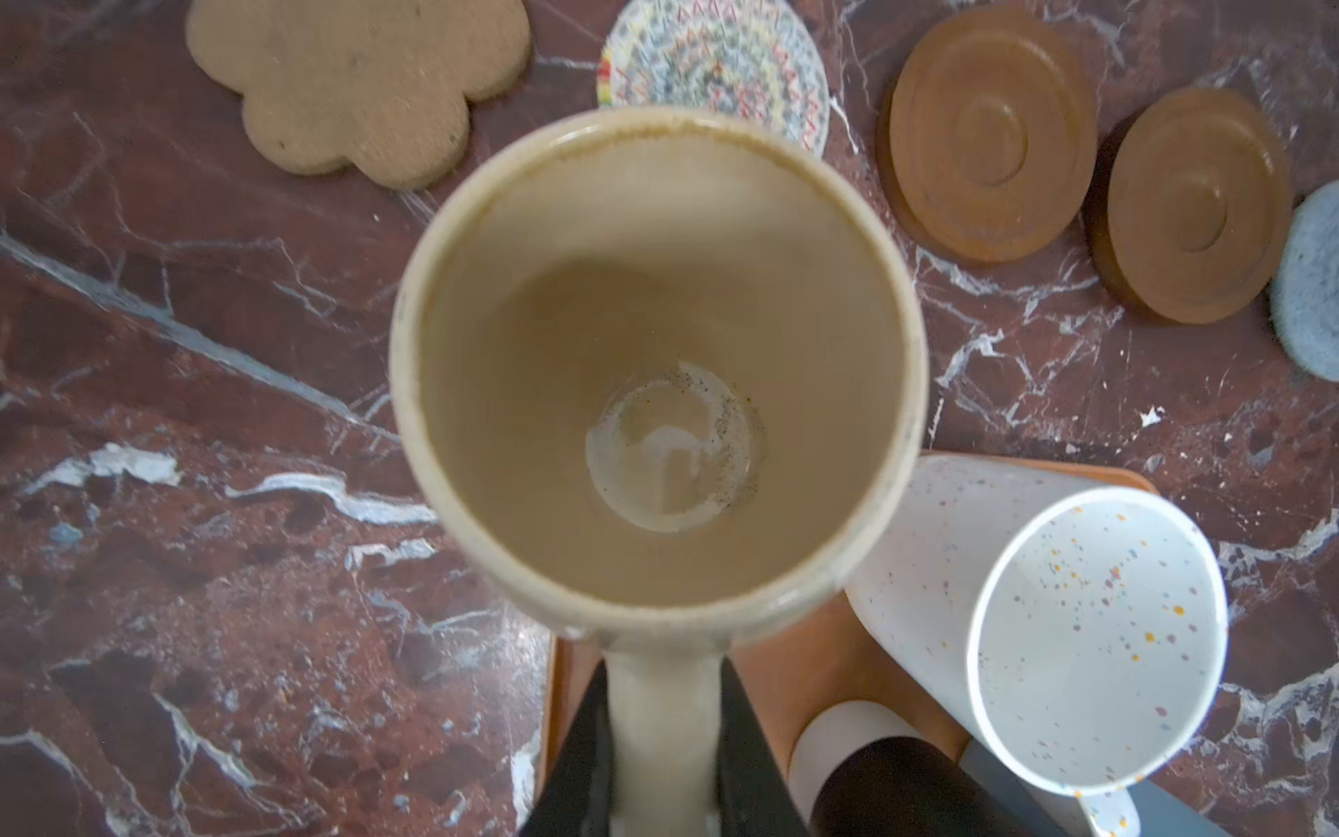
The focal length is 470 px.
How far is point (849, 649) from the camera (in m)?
0.23
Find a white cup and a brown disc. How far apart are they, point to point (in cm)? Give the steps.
White cup: pixel (1034, 585), depth ≈ 18.7 cm
Brown disc: pixel (987, 129), depth ≈ 22.7 cm
Offset in the image plane ≈ 19.3 cm
Depth offset = 22.7 - 18.7 = 4.0 cm
Distance = sqrt(offset in the image plane^2 + depth offset^2) = sqrt(19.3^2 + 4.0^2) = 19.7 cm
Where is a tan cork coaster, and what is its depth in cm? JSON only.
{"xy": [356, 79], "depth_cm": 18.9}
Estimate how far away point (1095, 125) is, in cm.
23.1
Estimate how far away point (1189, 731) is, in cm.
14.6
